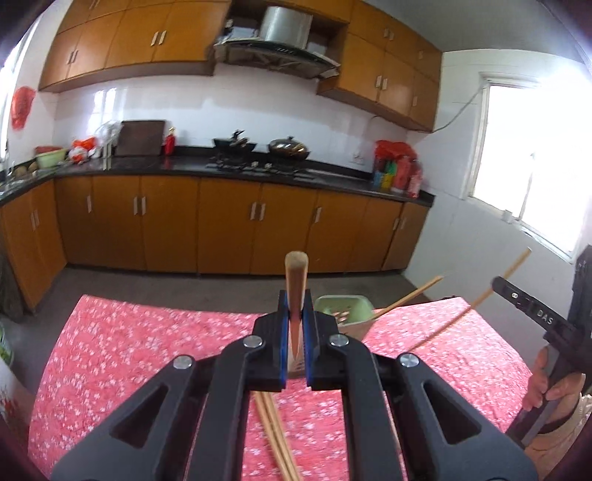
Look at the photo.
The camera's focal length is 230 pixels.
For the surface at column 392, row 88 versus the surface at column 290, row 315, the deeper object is the surface at column 392, row 88.
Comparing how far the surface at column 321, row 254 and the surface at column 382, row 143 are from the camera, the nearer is the surface at column 321, row 254.
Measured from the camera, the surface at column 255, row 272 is 5.4 ft away.
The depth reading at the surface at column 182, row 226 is 4.3 ft.
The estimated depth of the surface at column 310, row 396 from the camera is 1.1 ft.
